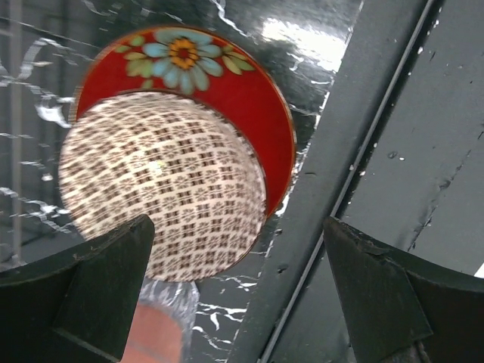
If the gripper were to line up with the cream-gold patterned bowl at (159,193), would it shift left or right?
left
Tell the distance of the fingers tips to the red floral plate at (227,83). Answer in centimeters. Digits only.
9.5
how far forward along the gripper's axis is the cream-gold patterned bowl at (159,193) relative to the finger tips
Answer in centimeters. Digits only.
1.5
